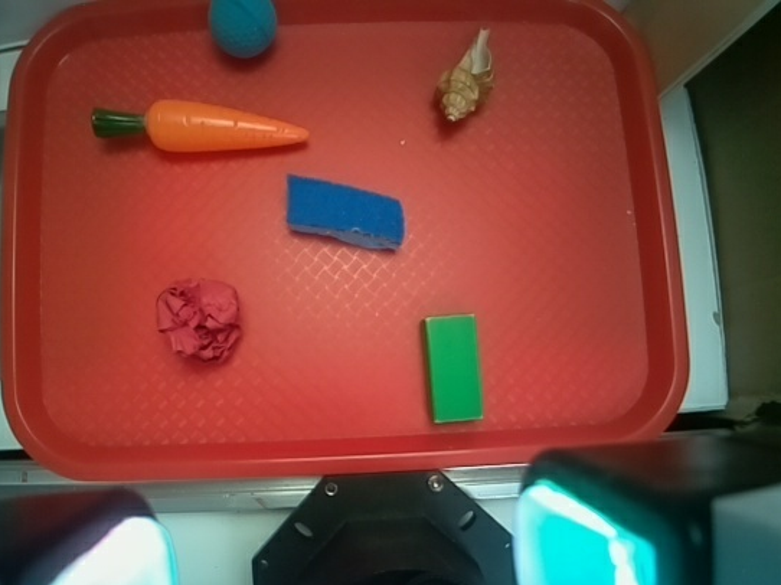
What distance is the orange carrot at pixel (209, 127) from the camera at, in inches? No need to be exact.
approximately 10 inches
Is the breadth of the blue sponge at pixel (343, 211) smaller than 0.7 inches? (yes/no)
no
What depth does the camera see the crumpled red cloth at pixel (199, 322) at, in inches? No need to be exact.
approximately 10 inches
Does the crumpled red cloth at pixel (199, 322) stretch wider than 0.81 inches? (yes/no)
yes
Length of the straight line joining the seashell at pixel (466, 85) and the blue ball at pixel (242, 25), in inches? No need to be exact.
approximately 5 inches
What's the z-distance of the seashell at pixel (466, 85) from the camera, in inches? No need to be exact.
approximately 10 inches
